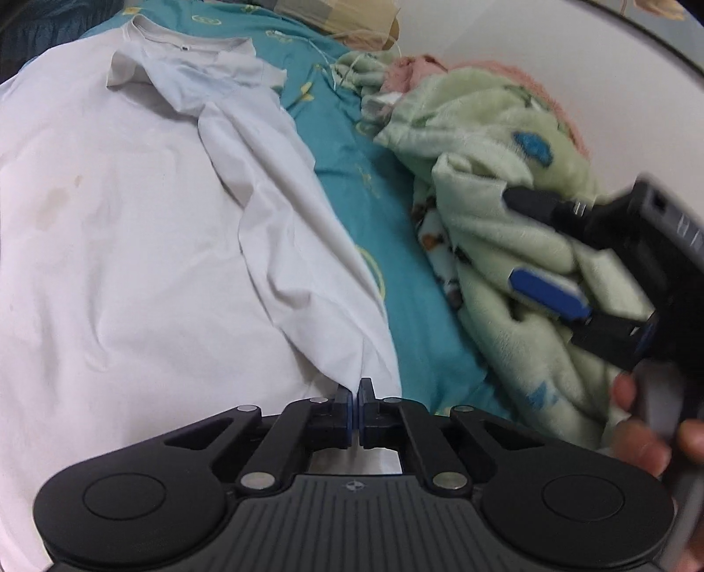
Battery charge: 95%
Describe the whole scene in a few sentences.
A white garment is spread out on a teal patterned sheet, with part of it folded over and its edge at the black gripper's fingertips. A bundle of pale green fabric with blue patches lies to the right, next to a pale wall. At the right edge, a person's fingers hold a blurry dark device.
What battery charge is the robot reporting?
95%
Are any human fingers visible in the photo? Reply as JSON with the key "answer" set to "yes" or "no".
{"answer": "yes"}
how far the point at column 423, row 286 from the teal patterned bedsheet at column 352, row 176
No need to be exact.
7 inches
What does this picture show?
A black gripper is at the edge of a white garment laid out on a teal sheet, with bunched-up blankets beside it.
